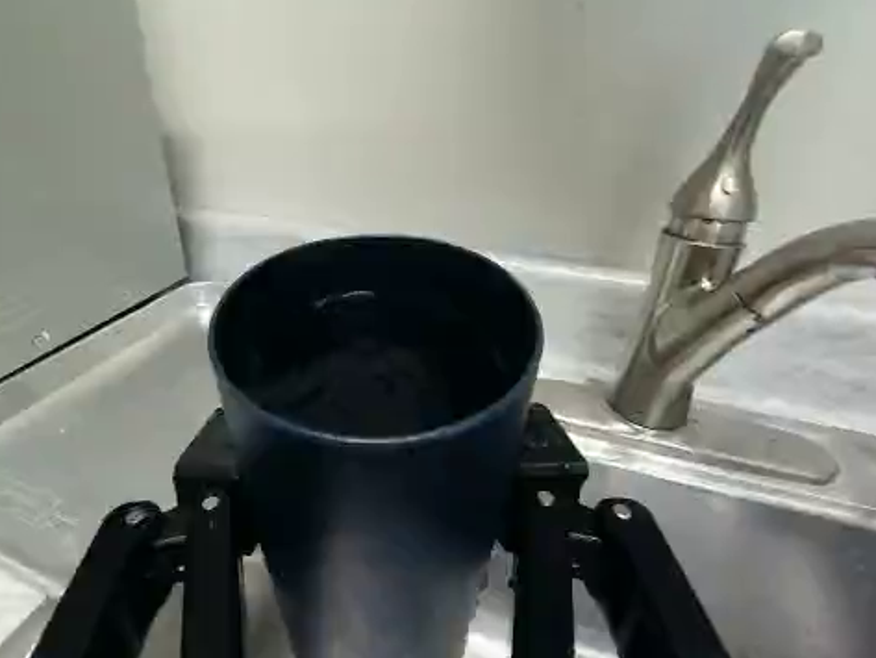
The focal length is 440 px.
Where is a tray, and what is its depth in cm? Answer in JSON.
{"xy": [17, 471], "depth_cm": 30.2}
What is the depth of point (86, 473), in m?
0.304
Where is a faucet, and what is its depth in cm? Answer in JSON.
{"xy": [704, 304], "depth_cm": 26.4}
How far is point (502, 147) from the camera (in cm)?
40.4
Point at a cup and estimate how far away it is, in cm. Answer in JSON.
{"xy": [376, 356], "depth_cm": 16.7}
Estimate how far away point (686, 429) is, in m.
0.333
